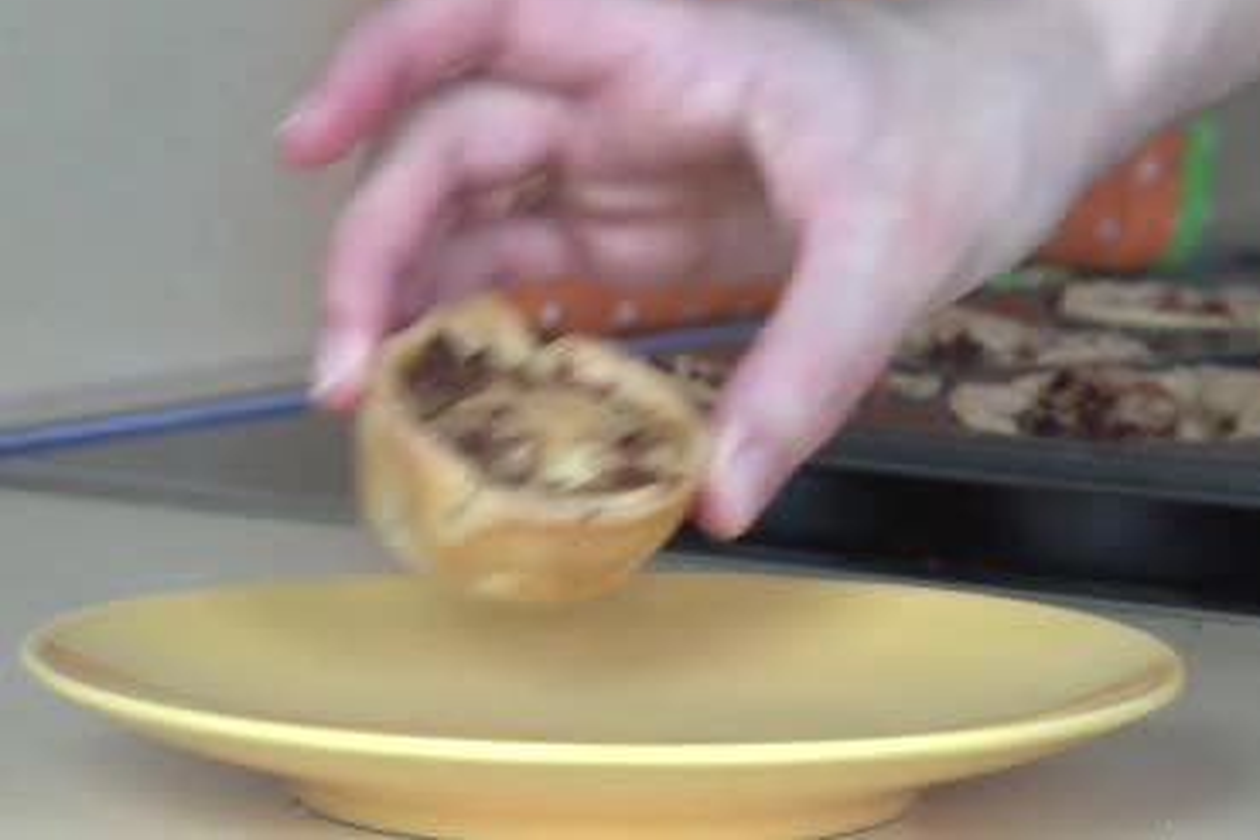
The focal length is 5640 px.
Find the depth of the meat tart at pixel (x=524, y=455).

44.2 inches

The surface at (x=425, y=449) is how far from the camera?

43.2 inches

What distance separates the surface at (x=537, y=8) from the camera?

42.9 inches

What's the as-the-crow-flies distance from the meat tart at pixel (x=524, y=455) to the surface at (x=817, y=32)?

4.3 inches

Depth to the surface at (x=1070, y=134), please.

44.1 inches

